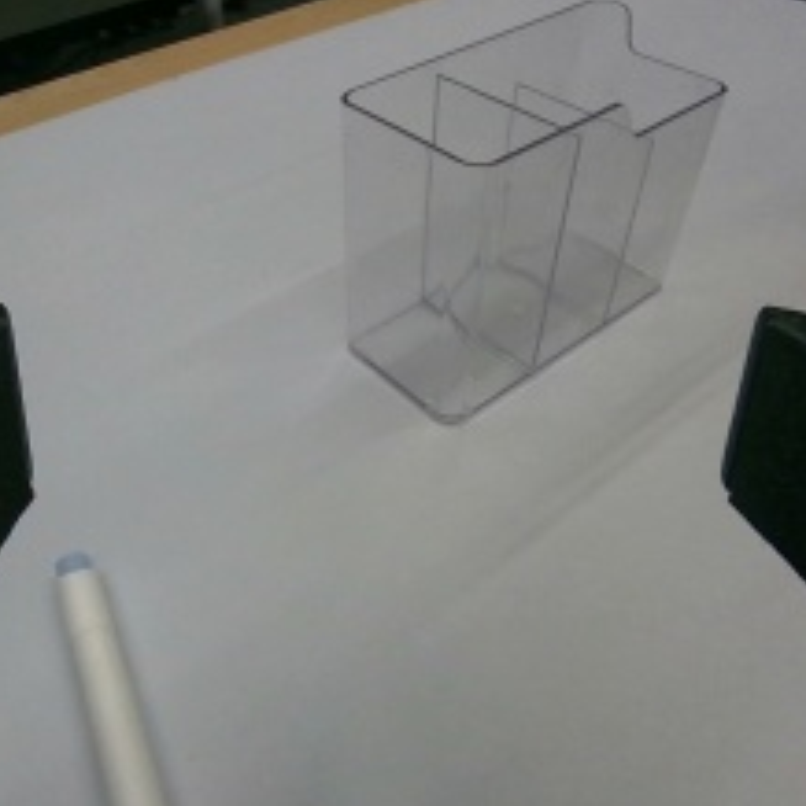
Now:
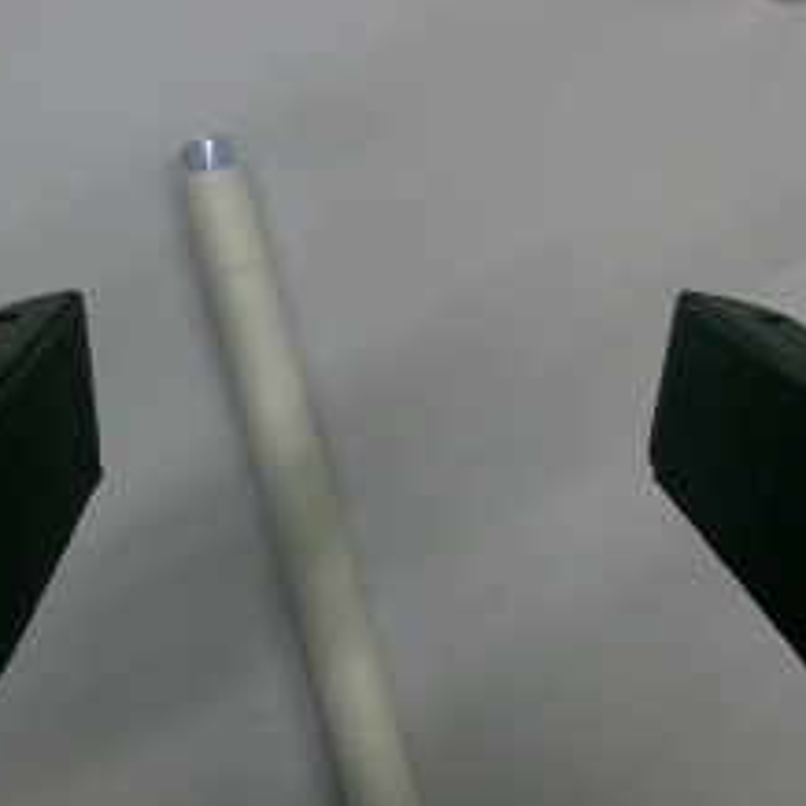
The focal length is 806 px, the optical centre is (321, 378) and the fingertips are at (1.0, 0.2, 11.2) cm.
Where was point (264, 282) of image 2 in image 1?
[107, 638]
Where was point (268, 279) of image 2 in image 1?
[111, 637]
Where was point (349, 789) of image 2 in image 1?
out of view
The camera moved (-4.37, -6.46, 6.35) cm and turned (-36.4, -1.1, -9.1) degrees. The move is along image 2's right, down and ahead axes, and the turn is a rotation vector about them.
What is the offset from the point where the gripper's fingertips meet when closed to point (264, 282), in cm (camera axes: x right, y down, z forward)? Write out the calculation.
In image 1: (107, 638)
Lens distortion: small
Corrected for the turn = (107, 638) rotated by (36.4, 1.1, 9.1) degrees = (124, 73)
Parallax in y = 73 − 282 = -209 px
Pixels from centre = 73 − 378 = -305 px
Depth = (focal length × move down − pixels from centre × move ahead) ÷ parallax = (806 × (-6.46) − (-305) × 6.35) ÷ (-209) = (-5206.76 − (-1936.75)) ÷ (-209) = -3270.01 ÷ (-209) = 15.6 cm
Right of the camera = (x − centre x) × depth ÷ focal length = (264 − 321) × 15.6 ÷ 806 = -1.1 cm
Down from the camera = (y − centre y) × depth ÷ focal length = (282 − 378) × 15.6 ÷ 806 = -1.9 cm
From the fingertips = (right, down, depth) − fingertips = (-1.1, -1.9, 15.6) − (1.0, 0.2, 11.2) = (-2.1, -2.1, 4.4) cm
Between the fingers? no
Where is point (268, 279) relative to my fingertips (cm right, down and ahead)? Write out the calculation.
In image 1: (111, 637)
Lens distortion: small
Corrected for the turn = (111, 637) rotated by (36.4, 1.1, 9.1) degrees = (128, 72)
Parallax in y = 72 − 279 = -207 px
Pixels from centre = 72 − 378 = -306 px
Depth = (focal length × move down − pixels from centre × move ahead) ÷ parallax = (806 × (-6.46) − (-306) × 6.35) ÷ (-207) = (-5206.76 − (-1943.1)) ÷ (-207) = -3263.66 ÷ (-207) = 15.8 cm
Right of the camera = (x − centre x) × depth ÷ focal length = (268 − 321) × 15.8 ÷ 806 = -1.0 cm
Down from the camera = (y − centre y) × depth ÷ focal length = (279 − 378) × 15.8 ÷ 806 = -1.9 cm
From the fingertips = (right, down, depth) − fingertips = (-1.0, -1.9, 15.8) − (1.0, 0.2, 11.2) = (-2.0, -2.1, 4.6) cm
Between the fingers? no
